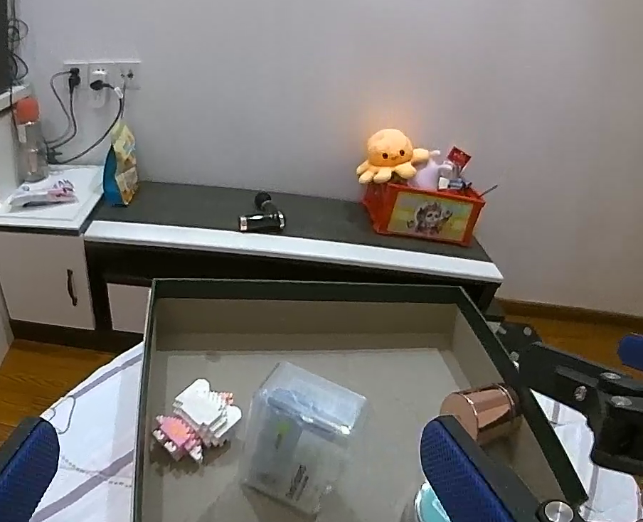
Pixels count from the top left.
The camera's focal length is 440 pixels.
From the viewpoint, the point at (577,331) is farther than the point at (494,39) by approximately 0.63 metres.
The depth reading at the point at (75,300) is 1.09 metres.
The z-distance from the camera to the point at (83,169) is 1.21 metres.
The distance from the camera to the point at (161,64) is 1.14 metres.
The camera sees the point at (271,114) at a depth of 1.28 metres.
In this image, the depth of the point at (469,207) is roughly 1.28 metres.
